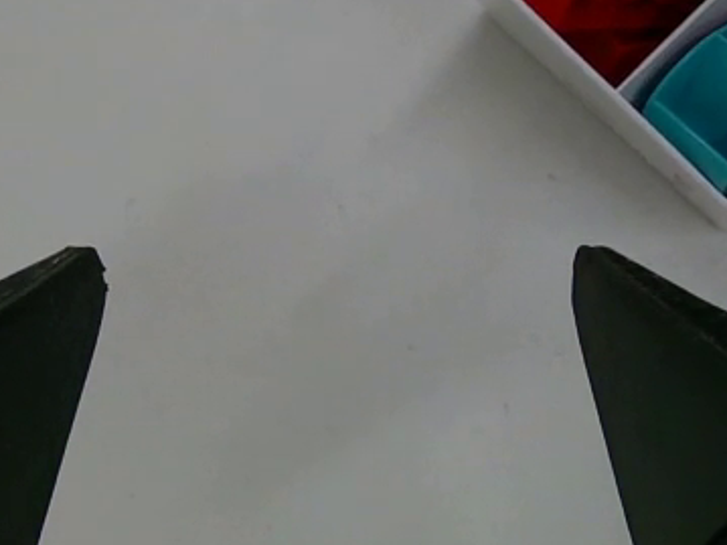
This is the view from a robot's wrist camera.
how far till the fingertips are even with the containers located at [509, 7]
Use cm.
11.0 centimetres
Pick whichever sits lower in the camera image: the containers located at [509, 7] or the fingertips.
The fingertips
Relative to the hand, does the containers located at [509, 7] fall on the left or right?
Right
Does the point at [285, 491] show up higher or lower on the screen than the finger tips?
Lower
